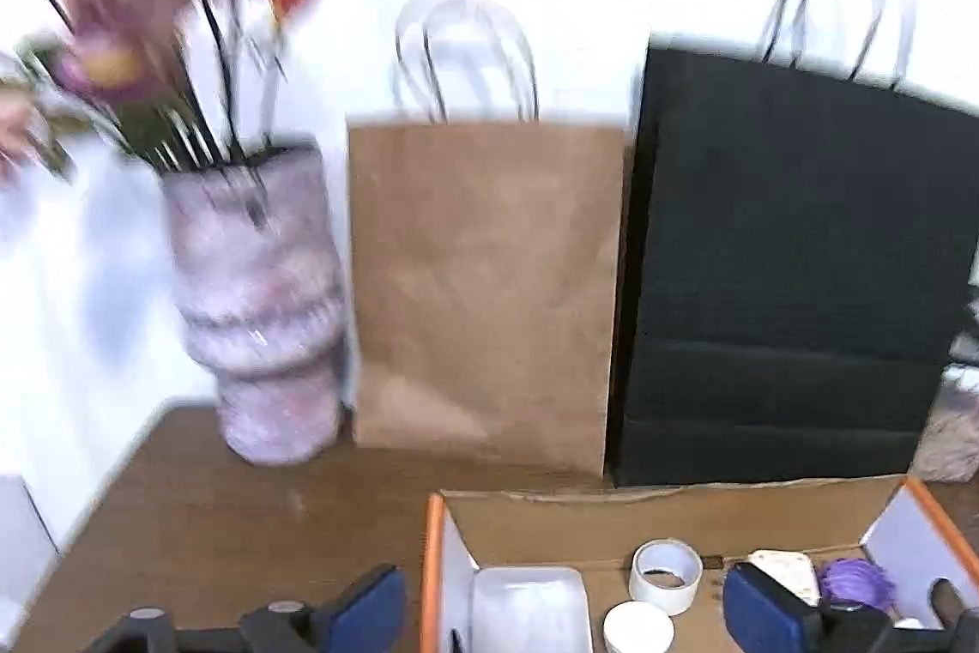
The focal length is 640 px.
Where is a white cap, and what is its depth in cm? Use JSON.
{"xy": [637, 632], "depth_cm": 35.7}
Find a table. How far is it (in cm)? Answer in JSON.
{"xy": [226, 478], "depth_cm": 46.4}
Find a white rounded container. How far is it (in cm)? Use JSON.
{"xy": [534, 642], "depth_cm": 32.5}
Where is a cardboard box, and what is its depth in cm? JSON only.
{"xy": [534, 510], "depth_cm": 38.5}
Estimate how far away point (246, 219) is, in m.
0.362
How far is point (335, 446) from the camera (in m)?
0.509
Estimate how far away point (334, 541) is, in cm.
42.2
